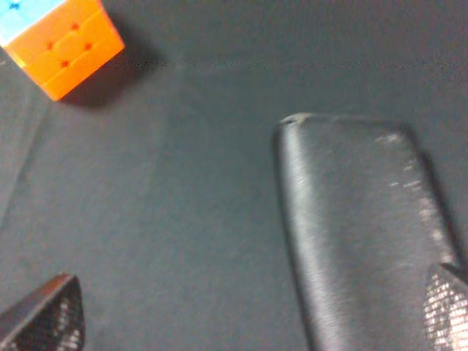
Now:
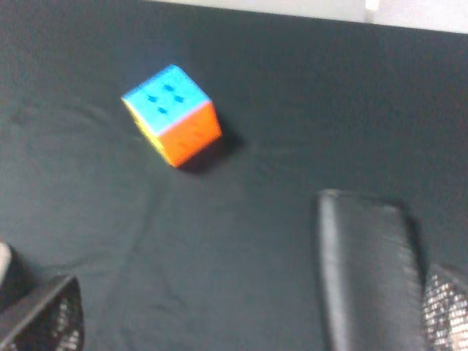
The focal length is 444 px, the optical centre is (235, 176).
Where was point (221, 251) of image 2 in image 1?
[134, 226]
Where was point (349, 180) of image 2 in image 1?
[324, 102]
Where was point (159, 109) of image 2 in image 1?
[10, 1]
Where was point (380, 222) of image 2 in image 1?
[377, 161]
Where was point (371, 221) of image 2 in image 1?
[365, 160]
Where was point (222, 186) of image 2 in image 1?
[132, 125]
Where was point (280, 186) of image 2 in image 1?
[221, 119]
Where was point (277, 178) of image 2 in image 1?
[216, 107]
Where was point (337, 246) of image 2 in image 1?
[315, 204]
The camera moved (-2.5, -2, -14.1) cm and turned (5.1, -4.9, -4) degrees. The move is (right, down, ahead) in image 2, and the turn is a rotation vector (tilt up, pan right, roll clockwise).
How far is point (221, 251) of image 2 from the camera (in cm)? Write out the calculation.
Same point in image 1: (134, 226)
Lens distortion: small
With the camera's turn undone = (134, 226) rotated by (-5.1, 4.9, 4) degrees = (168, 260)
Shift in x = 168 - 221 = -53 px
Pixels from centre = 168 - 235 = -67 px
Depth = (focal length · move right - pixels from centre · move ahead) / shift = (444 · (-2.5) - (-67) · (-14.1)) / (-53) = (-1110 - 944.7) / (-53) = -2054.7 / (-53) = 38.8 cm
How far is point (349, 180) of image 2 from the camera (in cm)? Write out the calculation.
Same point in image 1: (324, 102)
Lens distortion: small
With the camera's turn undone = (324, 102) rotated by (-5.1, 4.9, 4) degrees = (367, 149)
Shift in y = 149 - 180 = -31 px
Pixels from centre = 149 - 176 = -27 px
Depth = (focal length · move down - pixels from centre · move ahead) / shift = (444 · (-2) - (-27) · (-14.1)) / (-31) = (-888 - 380.7) / (-31) = -1268.7 / (-31) = 40.9 cm
